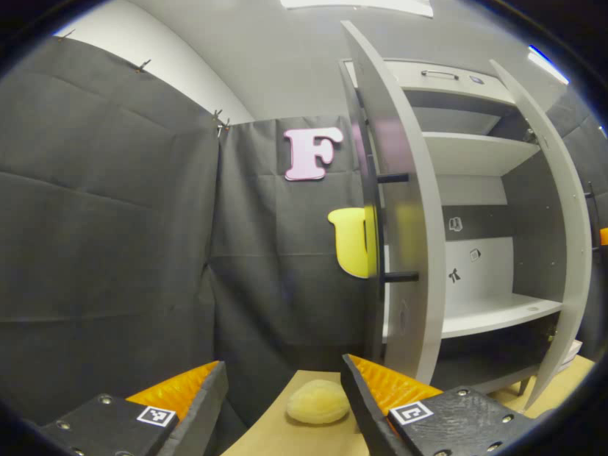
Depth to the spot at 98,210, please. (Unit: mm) 482
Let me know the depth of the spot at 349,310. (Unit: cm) 86.4
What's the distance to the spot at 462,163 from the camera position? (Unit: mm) 573
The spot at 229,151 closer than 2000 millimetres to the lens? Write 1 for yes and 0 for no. 1
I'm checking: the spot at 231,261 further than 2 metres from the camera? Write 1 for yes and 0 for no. 0
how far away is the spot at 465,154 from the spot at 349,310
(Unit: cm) 74.6
